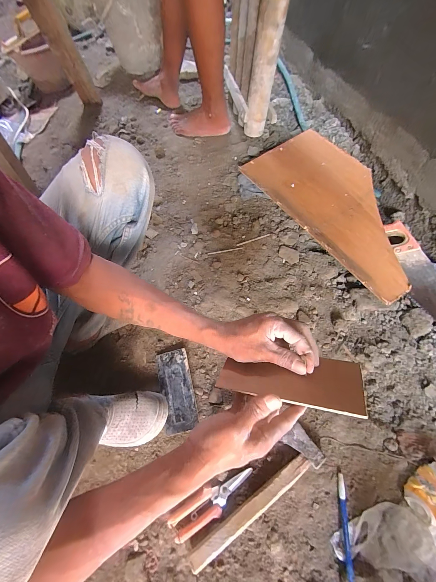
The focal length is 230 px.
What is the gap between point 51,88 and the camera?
3.908ft

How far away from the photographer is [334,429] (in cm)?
49.0

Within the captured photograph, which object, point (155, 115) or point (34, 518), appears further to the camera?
point (155, 115)

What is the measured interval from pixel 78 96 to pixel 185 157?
76.0 centimetres

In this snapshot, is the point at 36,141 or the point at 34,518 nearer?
the point at 34,518

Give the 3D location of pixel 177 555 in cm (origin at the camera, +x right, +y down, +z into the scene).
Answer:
(-7.4, 48.9, 43.0)

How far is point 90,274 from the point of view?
32.5cm

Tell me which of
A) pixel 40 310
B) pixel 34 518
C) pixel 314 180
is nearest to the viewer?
pixel 34 518

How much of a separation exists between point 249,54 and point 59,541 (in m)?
1.163

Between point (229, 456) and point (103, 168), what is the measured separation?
1.347 feet

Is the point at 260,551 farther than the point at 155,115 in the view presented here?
No

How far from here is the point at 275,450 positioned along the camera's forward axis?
1.588ft

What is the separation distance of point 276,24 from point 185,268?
75.3cm

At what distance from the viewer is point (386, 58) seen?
2.310 feet

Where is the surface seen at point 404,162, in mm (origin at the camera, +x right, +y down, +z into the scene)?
(513, -352, 640)

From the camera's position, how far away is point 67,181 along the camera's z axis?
1.151 ft

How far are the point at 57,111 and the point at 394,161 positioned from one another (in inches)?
58.77

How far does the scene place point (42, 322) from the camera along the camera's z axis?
0.241 m

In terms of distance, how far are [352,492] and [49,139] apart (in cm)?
158.2

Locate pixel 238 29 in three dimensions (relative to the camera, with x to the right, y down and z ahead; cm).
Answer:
(7.7, -97.3, 86.9)

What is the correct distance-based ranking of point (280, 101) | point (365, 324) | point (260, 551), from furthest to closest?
point (280, 101) > point (365, 324) > point (260, 551)

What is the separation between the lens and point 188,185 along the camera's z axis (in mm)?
833

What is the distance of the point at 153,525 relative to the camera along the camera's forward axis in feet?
1.470
